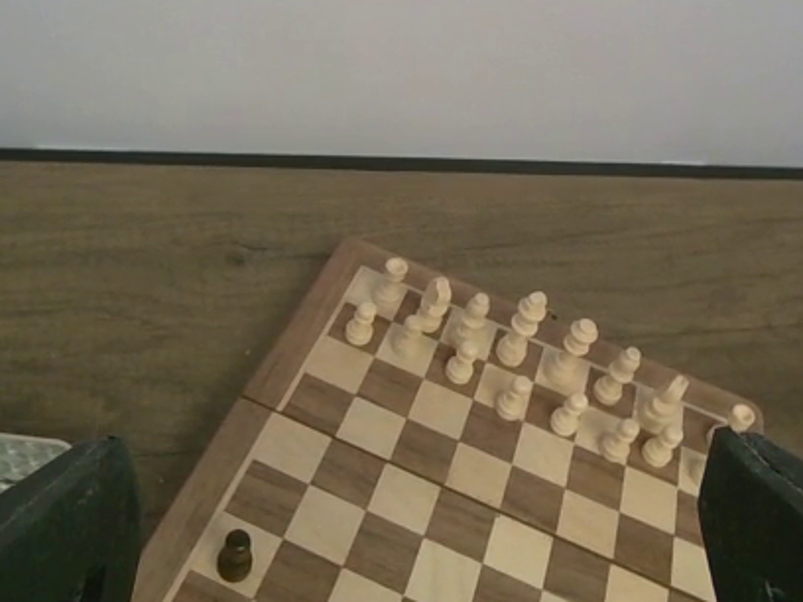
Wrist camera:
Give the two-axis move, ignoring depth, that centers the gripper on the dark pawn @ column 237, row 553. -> 0.077 m to the left, 0.201 m down
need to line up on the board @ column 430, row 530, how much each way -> 0.005 m to the right, 0.232 m down
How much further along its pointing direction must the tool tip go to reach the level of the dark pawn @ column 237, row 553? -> ~0.161 m
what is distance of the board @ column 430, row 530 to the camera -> ~0.376 m
